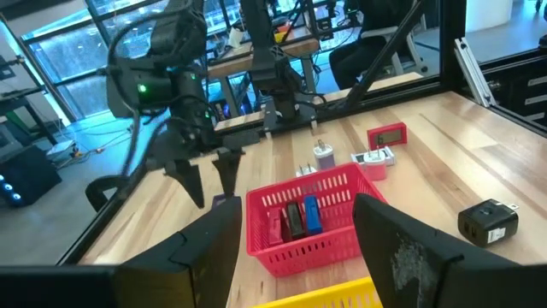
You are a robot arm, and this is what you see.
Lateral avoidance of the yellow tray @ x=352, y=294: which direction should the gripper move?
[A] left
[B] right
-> A
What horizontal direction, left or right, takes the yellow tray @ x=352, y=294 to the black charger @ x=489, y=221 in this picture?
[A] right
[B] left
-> A
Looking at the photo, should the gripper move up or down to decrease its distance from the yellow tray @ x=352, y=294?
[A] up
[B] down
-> B
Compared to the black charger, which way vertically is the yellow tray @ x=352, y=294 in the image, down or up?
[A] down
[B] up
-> A
